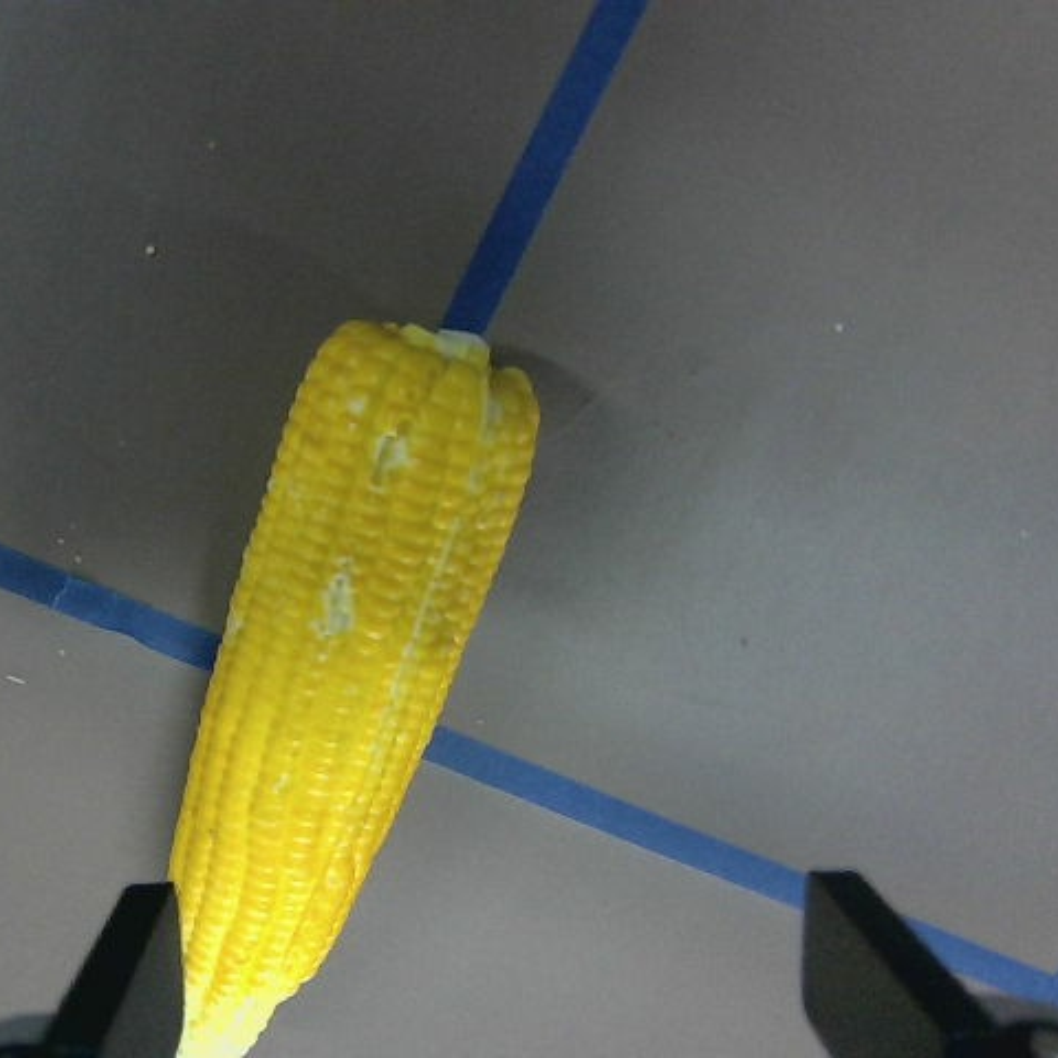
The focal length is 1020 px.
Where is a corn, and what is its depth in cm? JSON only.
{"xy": [402, 468], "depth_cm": 19.0}
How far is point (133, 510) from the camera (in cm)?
23.6
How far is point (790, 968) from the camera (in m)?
0.274
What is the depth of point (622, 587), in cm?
24.7
